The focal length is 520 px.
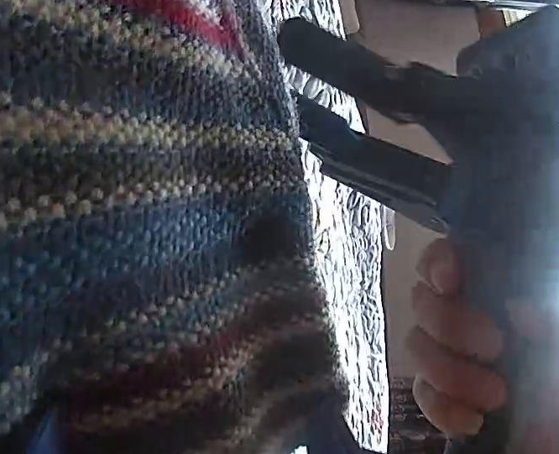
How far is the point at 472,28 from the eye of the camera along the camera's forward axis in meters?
2.138

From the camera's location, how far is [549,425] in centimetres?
16.5

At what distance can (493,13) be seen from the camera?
6.859ft

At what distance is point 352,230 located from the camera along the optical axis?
19.71 inches

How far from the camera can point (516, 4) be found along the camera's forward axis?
199.6 cm

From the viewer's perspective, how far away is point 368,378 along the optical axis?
529mm

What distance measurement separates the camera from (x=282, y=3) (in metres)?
0.381

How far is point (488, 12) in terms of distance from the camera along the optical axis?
2.093 metres
